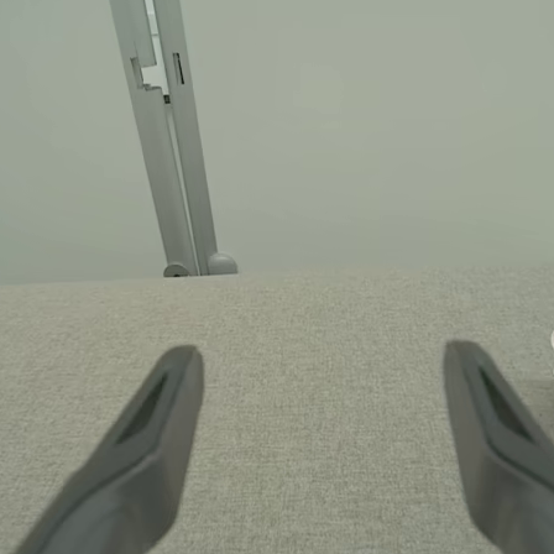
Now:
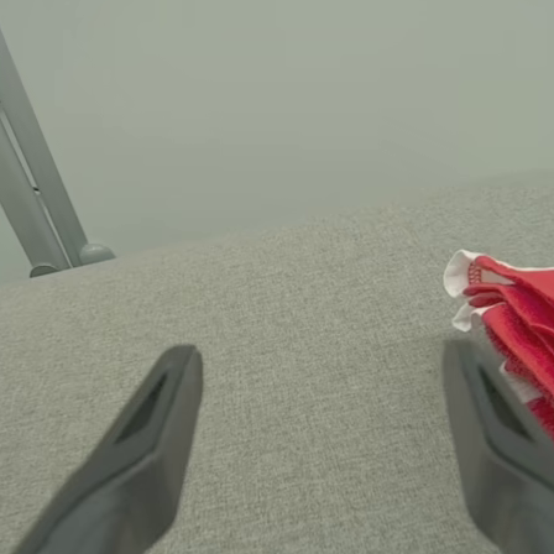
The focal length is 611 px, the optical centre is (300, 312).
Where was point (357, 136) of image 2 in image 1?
[469, 200]
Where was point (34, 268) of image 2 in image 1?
[168, 267]
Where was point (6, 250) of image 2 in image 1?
[147, 247]
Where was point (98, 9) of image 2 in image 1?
[270, 60]
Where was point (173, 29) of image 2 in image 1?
[329, 86]
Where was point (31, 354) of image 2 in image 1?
[207, 337]
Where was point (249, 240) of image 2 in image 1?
[380, 278]
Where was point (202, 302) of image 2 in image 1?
[342, 322]
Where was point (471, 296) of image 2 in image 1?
out of view
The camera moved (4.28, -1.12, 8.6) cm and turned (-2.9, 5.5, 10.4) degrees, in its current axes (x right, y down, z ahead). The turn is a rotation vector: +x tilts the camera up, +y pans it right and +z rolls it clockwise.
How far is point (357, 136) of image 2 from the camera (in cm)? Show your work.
Same point in image 1: (469, 200)
Lens distortion: small
Corrected for the turn = (469, 200) rotated by (2.9, -5.5, -10.4) degrees = (384, 147)
Disparity in x = 384 − 357 = 27 px
Pixels from centre = 384 − 300 = 84 px
Depth = (focal length × move right − pixels from centre × move ahead) ÷ disparity = (611 × 4.28 − 84 × 8.6) ÷ 27 = (2615.08 − 722.4) ÷ 27 = 1892.68 ÷ 27 = 70.1 cm
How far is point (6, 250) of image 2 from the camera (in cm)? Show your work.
Same point in image 1: (147, 247)
Lens distortion: small
Corrected for the turn = (147, 247) rotated by (2.9, -5.5, -10.4) degrees = (70, 248)
Disparity in x = 70 − 6 = 64 px
Pixels from centre = 70 − 300 = -230 px
Depth = (focal length × move right − pixels from centre × move ahead) ÷ disparity = (611 × 4.28 − (-230) × 8.6) ÷ 64 = (2615.08 − (-1978)) ÷ 64 = 4593.08 ÷ 64 = 71.8 cm
